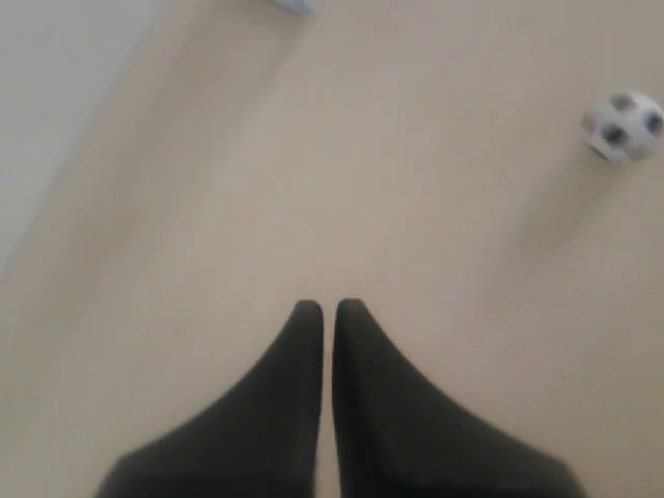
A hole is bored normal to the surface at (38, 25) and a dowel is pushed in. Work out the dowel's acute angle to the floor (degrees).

3

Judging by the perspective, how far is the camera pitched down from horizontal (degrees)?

64

